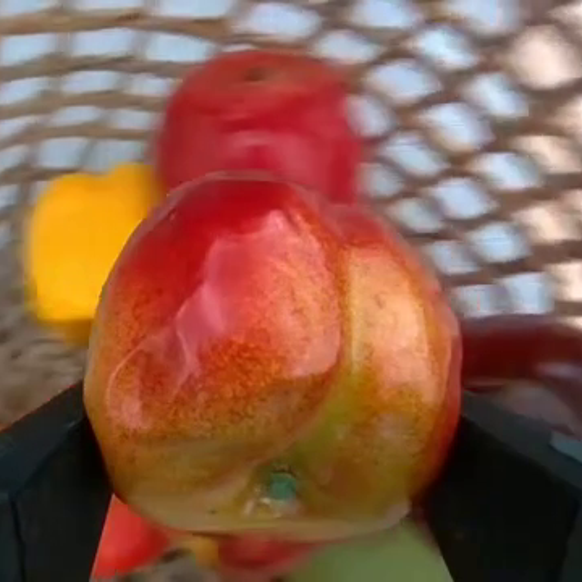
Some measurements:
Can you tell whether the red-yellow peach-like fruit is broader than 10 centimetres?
no
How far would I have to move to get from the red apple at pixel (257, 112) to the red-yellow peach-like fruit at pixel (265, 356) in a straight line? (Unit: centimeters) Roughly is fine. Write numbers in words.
eleven centimetres
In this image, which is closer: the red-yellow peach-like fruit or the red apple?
the red-yellow peach-like fruit
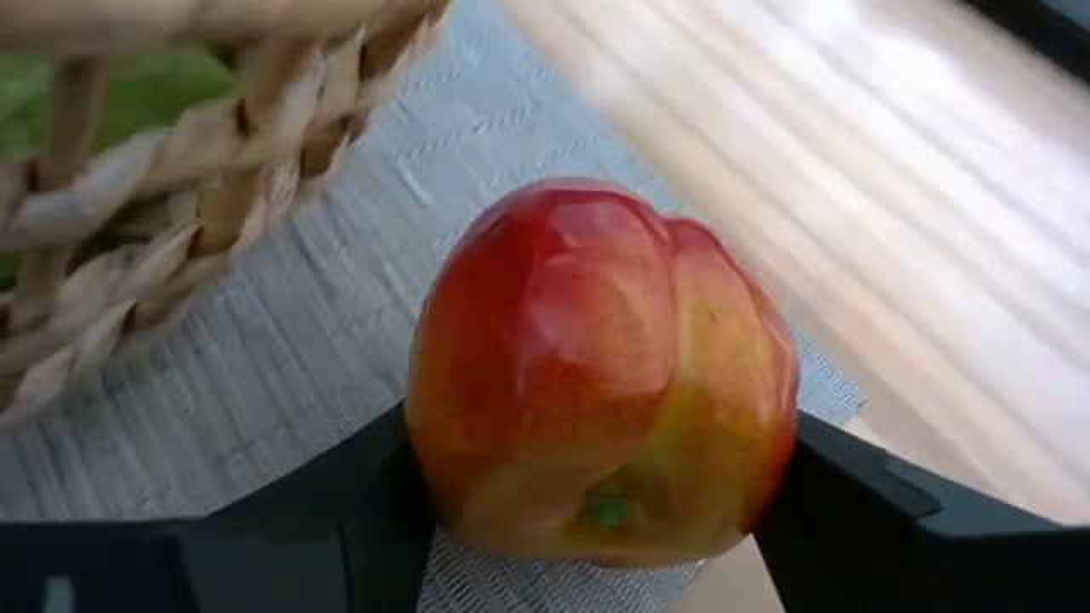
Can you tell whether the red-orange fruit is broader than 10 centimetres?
no
